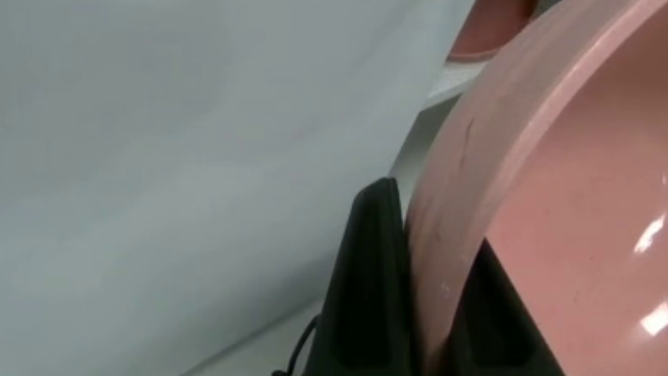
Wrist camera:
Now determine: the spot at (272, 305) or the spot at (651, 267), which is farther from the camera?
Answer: spot at (272, 305)
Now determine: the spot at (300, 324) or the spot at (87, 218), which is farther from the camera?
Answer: spot at (300, 324)
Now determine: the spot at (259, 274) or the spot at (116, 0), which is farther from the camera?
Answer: spot at (259, 274)
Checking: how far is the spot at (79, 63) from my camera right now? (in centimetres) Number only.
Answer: 17.5
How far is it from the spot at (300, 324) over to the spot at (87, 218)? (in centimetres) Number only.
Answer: 51.8
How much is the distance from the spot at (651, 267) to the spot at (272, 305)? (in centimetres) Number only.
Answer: 40.7
